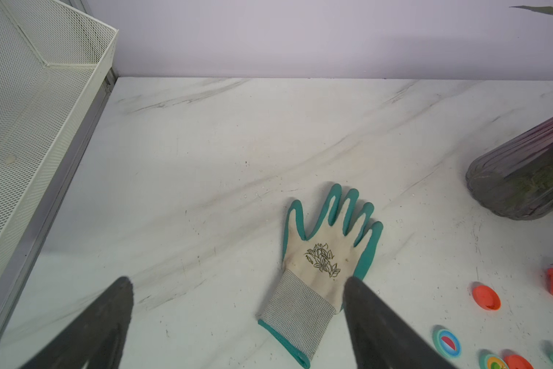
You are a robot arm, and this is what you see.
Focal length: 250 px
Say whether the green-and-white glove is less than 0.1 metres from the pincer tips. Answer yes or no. no
